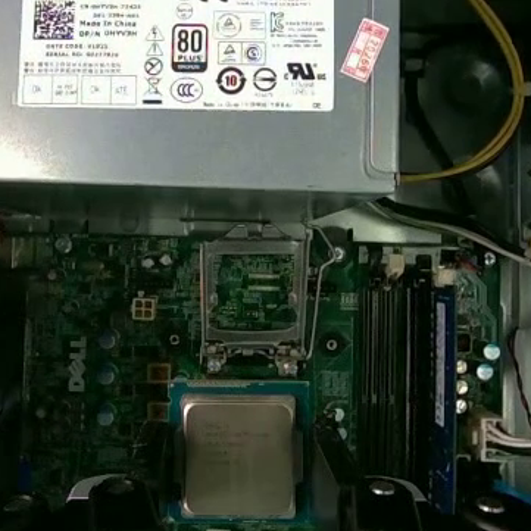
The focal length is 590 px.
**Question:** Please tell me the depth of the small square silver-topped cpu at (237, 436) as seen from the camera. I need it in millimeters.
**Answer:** ~153 millimetres

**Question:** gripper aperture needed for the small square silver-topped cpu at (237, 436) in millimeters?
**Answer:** ~29 millimetres

